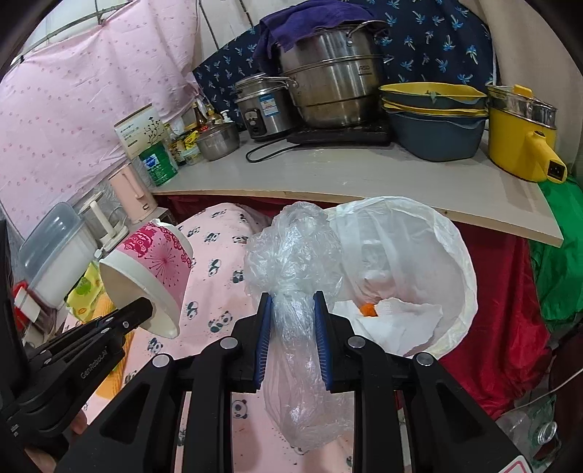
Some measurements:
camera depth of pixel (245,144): 33.0 inches
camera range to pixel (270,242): 5.2 inches
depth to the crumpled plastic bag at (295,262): 4.9 inches
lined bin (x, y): (430,254)
